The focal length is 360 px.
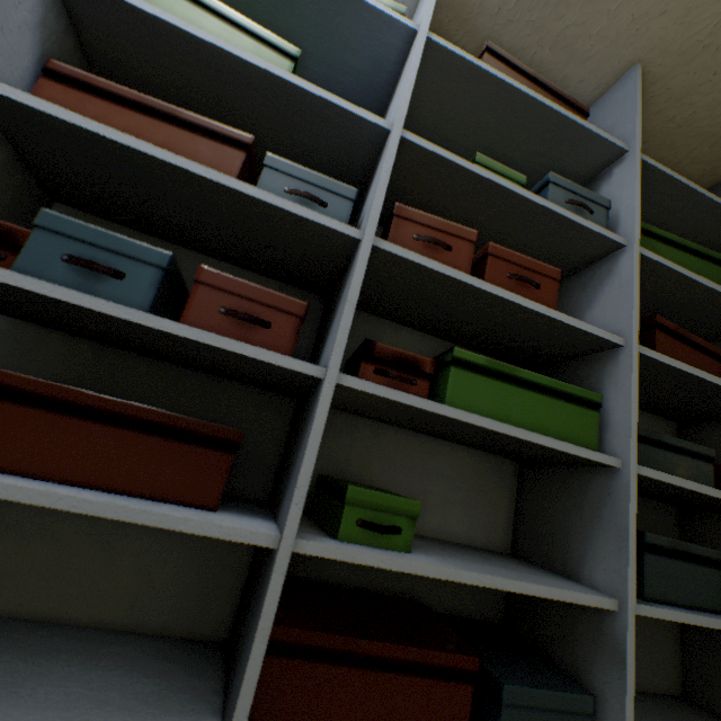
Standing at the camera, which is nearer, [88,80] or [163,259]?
[163,259]

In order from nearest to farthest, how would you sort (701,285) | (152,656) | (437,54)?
(152,656), (437,54), (701,285)

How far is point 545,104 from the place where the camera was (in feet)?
3.36

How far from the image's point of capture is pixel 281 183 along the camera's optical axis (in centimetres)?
77

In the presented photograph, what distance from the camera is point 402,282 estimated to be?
0.87 m

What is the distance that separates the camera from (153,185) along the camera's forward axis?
2.42 ft

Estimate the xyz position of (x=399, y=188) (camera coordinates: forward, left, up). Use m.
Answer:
(1.00, -0.11, 0.47)

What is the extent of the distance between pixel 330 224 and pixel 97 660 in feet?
3.02

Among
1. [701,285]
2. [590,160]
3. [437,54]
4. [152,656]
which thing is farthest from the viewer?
[590,160]

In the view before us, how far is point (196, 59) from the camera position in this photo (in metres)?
0.78

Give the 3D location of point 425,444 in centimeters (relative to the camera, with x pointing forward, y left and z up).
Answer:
(105, -19, -25)

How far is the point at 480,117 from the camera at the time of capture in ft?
3.62

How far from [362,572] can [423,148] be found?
106 centimetres

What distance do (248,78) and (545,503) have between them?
50.5 inches

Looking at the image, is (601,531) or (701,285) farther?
(701,285)

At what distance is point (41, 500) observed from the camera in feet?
1.66

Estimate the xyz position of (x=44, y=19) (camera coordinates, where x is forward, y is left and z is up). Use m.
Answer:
(0.71, 0.62, 0.67)

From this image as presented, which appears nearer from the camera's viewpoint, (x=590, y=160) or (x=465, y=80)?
(x=465, y=80)

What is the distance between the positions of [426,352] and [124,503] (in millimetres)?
838

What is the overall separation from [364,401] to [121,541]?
24.2 inches

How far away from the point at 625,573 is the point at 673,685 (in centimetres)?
81

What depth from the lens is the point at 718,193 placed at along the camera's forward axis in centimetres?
149

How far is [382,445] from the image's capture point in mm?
1014
